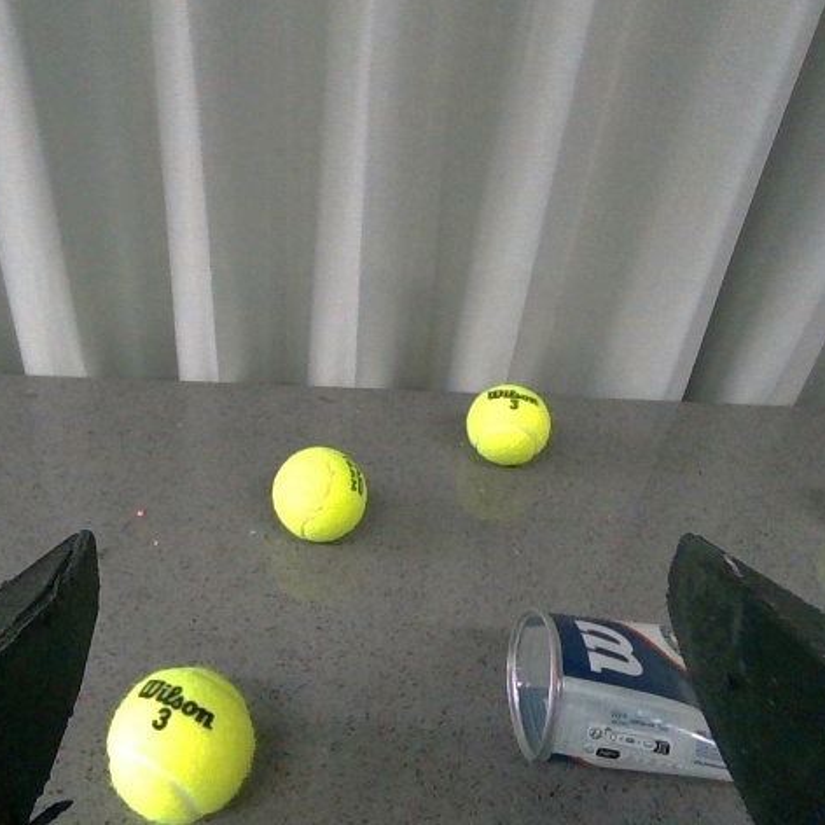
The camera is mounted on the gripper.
The sideways correction needed to align the end effector with the ball at [180, 733] is 6.8 centimetres to the left.
In the tool frame, the up-or-down offset from the tool line to the ball at [180, 733] is 20.7 centimetres down.
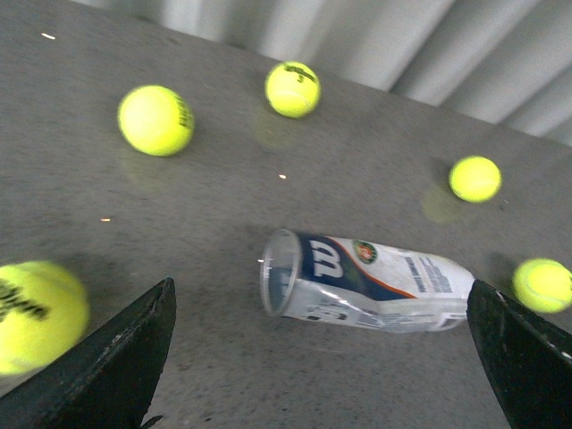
The sideways correction needed to align the end effector with the ball at [155, 120] is 13.0 centimetres to the left.
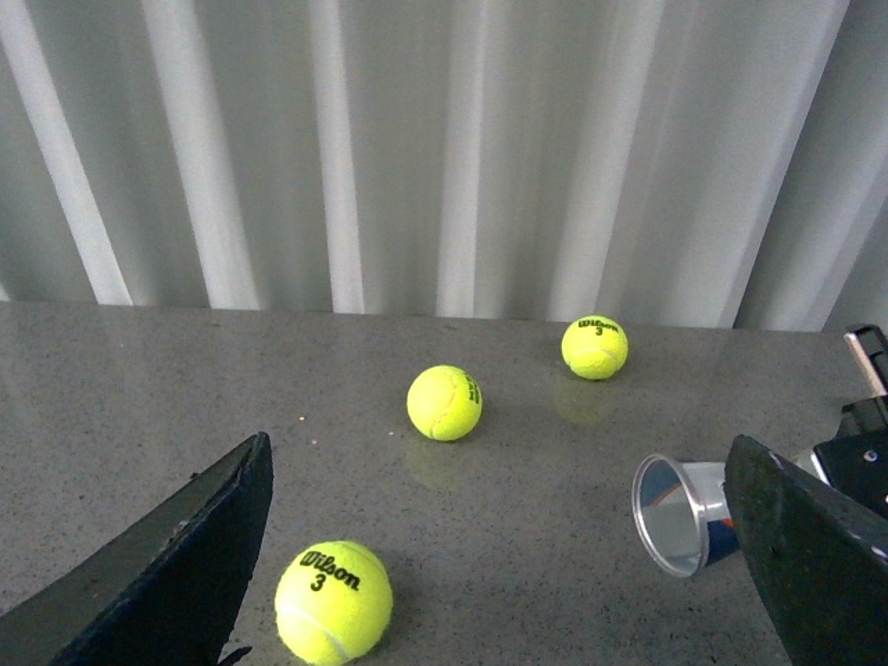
The sideways correction needed to align the end effector with the ball at [335, 602] is 6.9 centimetres to the left.
